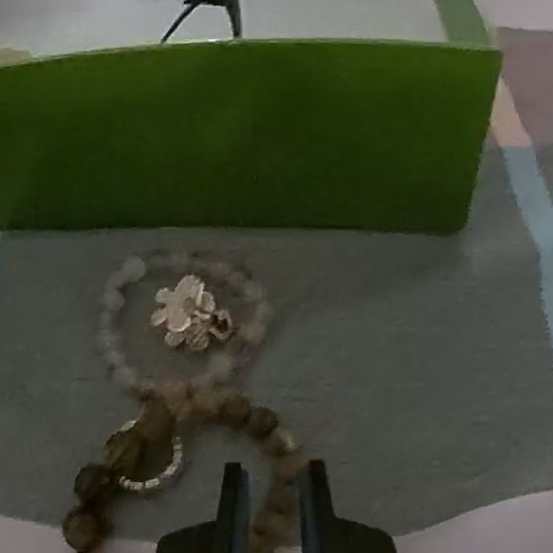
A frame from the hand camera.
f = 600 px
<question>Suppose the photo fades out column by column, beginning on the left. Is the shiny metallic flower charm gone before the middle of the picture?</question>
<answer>yes</answer>
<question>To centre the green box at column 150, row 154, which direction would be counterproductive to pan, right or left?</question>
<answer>right</answer>
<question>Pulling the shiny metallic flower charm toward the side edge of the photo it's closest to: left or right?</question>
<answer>left</answer>
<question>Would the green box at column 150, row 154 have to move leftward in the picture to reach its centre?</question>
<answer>no</answer>
